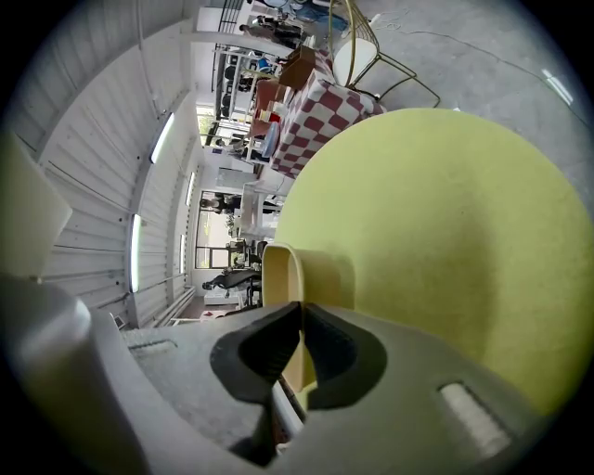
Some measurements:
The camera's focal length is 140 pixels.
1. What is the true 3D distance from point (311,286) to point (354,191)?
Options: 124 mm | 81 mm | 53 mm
124 mm
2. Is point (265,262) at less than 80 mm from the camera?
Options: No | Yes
No
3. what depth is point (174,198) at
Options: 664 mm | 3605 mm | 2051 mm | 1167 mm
3605 mm
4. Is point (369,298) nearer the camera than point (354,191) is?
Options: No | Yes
Yes
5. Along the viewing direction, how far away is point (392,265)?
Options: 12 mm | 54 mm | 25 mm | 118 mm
118 mm
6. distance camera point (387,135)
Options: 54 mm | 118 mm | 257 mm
118 mm
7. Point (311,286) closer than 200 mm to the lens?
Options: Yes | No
Yes
